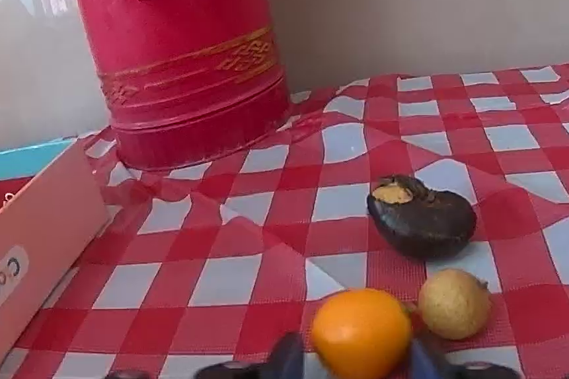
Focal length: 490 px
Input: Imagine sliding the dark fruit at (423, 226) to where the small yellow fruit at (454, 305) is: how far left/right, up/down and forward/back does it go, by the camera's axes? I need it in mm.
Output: 5 millimetres right; 27 millimetres down; 39 millimetres back
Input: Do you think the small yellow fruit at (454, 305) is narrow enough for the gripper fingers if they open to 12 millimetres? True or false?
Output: false
